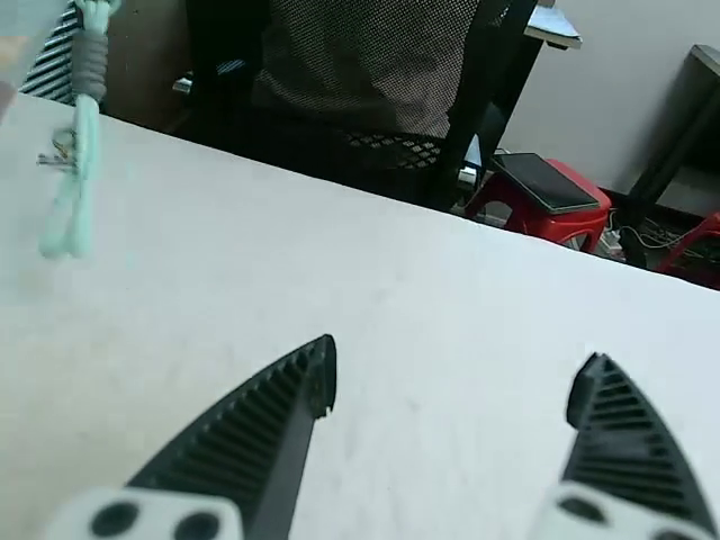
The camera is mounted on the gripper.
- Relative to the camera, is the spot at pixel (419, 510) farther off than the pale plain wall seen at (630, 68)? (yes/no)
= No
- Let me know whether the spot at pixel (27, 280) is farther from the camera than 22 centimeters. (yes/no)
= Yes
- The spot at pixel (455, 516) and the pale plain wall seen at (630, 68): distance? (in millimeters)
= 1976
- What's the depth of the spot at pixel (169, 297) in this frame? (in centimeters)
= 35.4
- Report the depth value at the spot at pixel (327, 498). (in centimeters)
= 27.6
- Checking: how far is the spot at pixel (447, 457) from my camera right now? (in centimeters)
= 31.2
